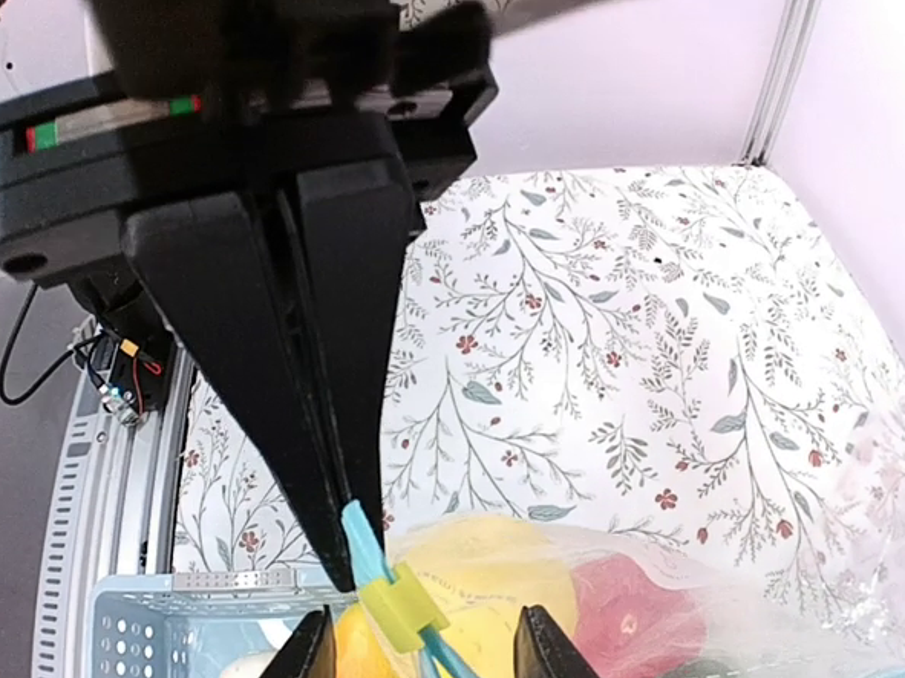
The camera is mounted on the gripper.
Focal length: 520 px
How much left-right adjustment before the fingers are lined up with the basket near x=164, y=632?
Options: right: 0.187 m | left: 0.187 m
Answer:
left: 0.187 m
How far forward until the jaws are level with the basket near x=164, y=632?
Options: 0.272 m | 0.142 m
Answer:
0.142 m
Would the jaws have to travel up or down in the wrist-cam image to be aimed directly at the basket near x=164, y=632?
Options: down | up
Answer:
down
